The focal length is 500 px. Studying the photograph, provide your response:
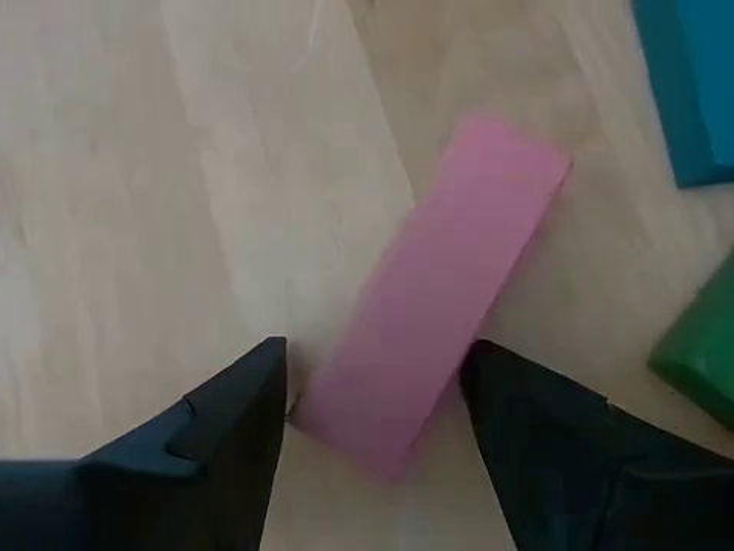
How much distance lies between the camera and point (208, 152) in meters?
0.116

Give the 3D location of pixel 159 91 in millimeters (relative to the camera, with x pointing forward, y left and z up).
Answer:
(119, 51, 45)

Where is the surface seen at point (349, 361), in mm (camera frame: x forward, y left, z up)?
(95, 4, -17)

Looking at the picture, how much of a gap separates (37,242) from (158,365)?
0.043m

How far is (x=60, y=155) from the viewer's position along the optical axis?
11.7 centimetres

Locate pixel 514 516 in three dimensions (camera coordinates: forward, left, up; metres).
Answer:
(0.089, -0.026, -0.043)

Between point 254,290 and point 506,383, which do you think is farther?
point 254,290

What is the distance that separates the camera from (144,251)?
0.370ft

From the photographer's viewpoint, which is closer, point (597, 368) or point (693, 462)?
point (693, 462)

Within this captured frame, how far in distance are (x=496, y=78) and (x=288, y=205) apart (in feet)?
0.186

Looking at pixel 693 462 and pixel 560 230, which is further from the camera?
pixel 560 230

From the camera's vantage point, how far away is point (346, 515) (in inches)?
4.05

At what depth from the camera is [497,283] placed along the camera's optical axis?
9.7 cm

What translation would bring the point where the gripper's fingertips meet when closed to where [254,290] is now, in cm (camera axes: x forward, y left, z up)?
(0.1, 2.9, 1.7)

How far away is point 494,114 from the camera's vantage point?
11.6 centimetres

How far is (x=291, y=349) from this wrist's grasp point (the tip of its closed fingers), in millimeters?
20

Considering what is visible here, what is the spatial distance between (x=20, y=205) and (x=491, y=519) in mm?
129

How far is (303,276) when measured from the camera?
111 mm

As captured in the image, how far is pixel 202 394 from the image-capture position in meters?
0.075

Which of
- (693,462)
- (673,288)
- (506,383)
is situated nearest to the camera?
(693,462)

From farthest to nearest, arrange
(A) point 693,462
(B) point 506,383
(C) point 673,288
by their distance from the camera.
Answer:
(C) point 673,288 > (B) point 506,383 > (A) point 693,462

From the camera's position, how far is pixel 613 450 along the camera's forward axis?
0.062 meters

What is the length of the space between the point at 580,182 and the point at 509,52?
0.115ft

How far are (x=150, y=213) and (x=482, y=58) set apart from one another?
8.6cm

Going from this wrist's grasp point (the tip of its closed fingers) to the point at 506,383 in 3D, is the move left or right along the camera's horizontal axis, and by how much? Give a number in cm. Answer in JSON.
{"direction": "right", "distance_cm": 2.2}

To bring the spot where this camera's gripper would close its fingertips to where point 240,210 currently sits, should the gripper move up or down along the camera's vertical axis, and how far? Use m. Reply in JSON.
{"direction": "up", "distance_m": 0.035}

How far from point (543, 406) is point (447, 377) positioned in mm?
21
